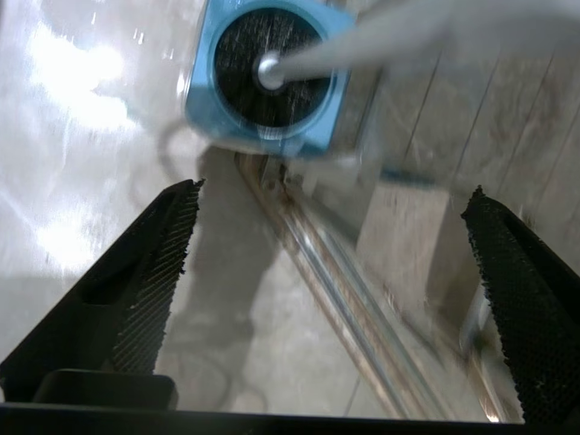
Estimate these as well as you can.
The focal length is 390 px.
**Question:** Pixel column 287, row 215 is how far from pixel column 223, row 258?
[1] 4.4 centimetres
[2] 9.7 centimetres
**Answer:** [2]

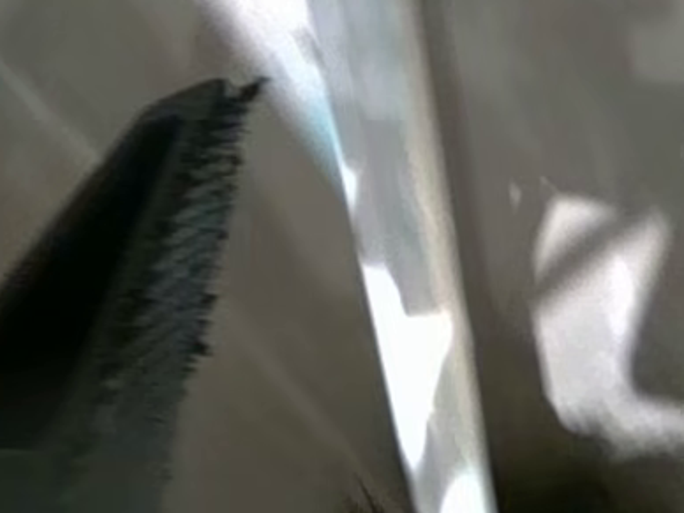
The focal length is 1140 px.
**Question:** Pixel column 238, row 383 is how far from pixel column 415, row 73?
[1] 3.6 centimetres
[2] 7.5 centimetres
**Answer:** [2]

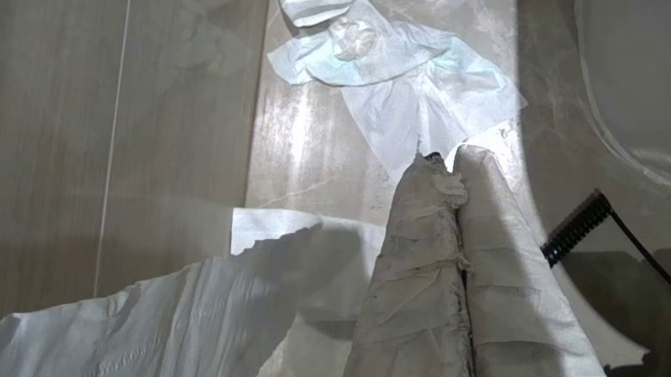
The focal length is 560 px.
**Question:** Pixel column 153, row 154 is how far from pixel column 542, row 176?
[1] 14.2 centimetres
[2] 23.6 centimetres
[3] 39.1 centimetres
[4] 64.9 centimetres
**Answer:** [3]

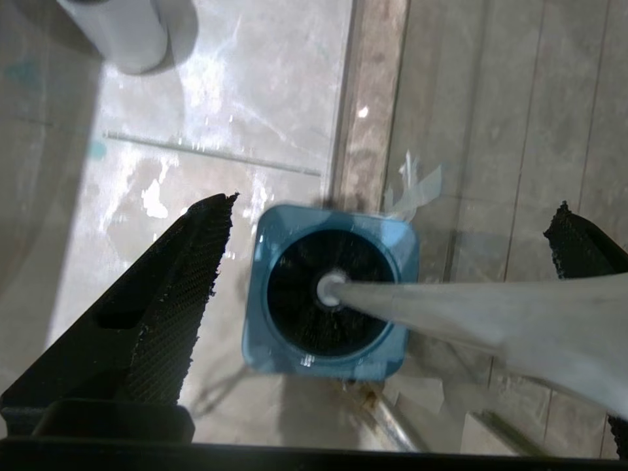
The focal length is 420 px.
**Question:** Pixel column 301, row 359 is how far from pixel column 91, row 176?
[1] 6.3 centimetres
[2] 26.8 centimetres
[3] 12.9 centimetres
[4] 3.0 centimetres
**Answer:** [2]

